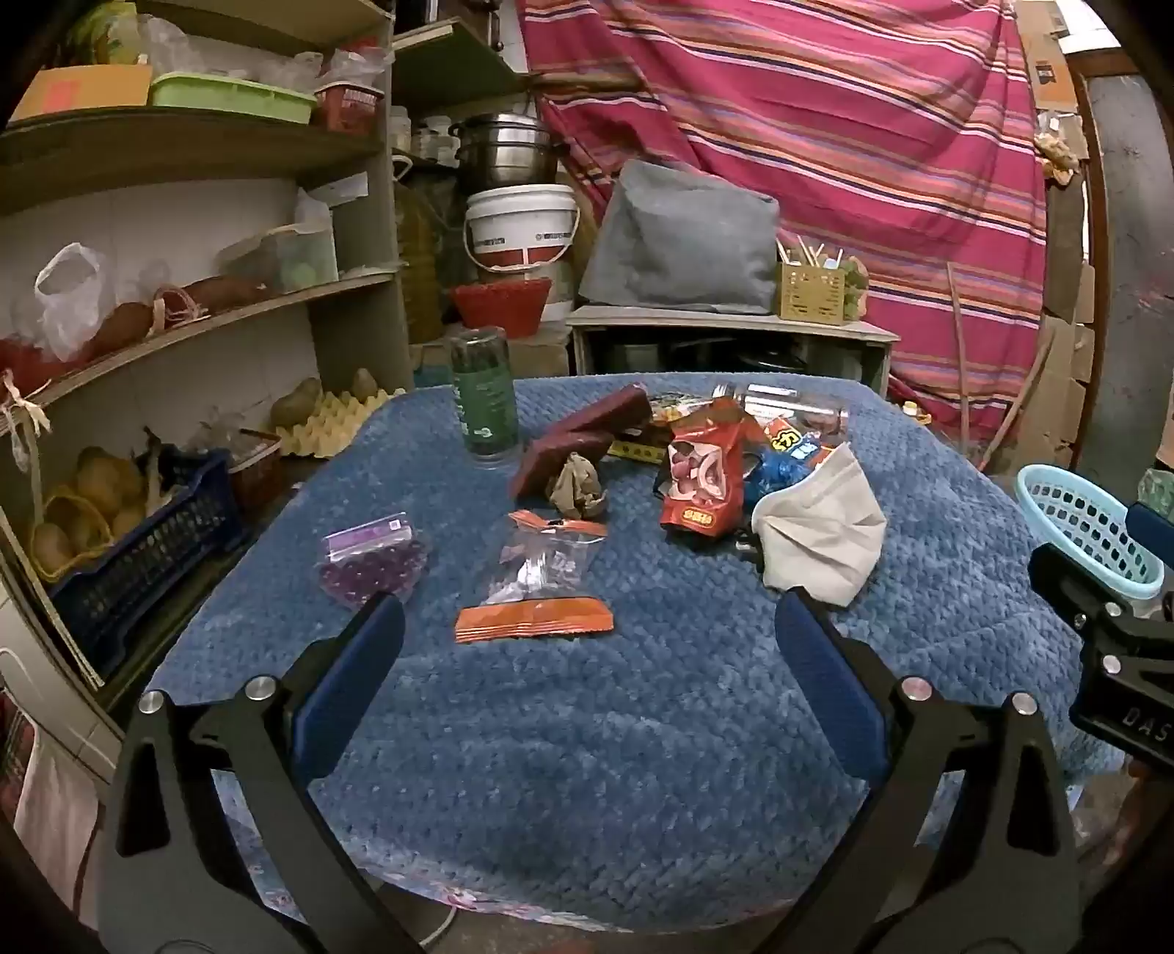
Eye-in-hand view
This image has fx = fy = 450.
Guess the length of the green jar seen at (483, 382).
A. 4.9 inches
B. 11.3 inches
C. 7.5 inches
A
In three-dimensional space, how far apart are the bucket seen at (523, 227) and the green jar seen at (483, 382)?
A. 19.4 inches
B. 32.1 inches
B
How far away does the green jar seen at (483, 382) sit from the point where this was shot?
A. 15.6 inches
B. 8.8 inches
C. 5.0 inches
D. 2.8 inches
A
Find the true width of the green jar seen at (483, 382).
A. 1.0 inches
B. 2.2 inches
B
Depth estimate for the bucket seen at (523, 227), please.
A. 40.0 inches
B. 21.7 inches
A
